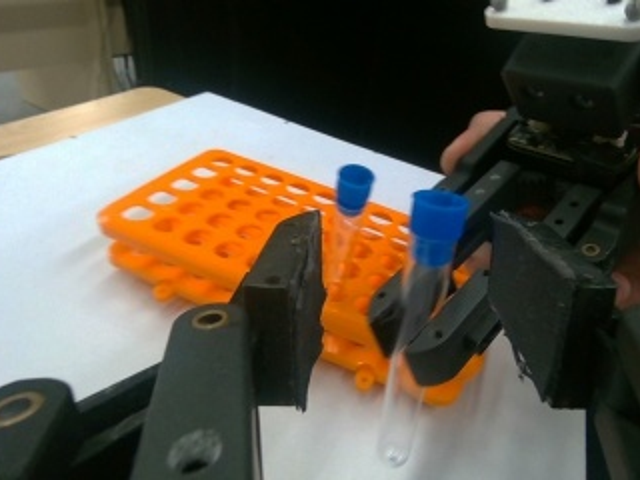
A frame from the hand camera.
How wide is the blue cap at pixel (357, 177), so I know how far to open the claw? (Unit: mm)
14

Where along the depth axis is the blue cap at pixel (357, 177), counting from the camera? (Unit: mm)
189

real length of the blue cap at pixel (357, 177)? (Unit: mm)
22

